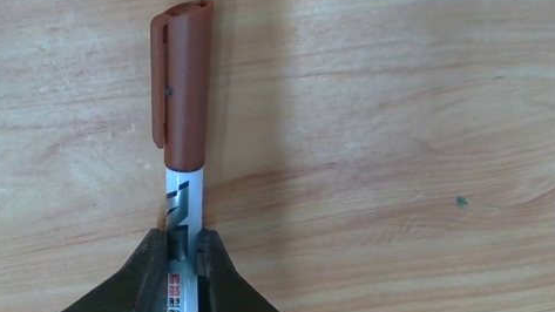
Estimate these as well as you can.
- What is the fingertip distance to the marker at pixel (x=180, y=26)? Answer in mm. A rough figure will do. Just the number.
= 63
